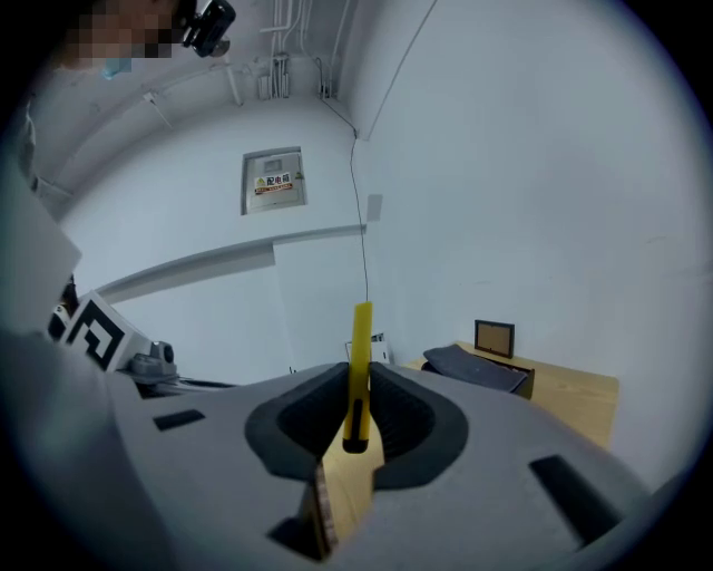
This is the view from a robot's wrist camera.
The distance from the camera to the spot at pixel column 314, row 220 is 1076 millimetres.
From the viewpoint of this photo, the spot at pixel column 286, row 170 is 1092 millimetres away.
Going straight from the spot at pixel column 238, row 321 to the spot at pixel column 237, row 269 covers 377 millimetres.
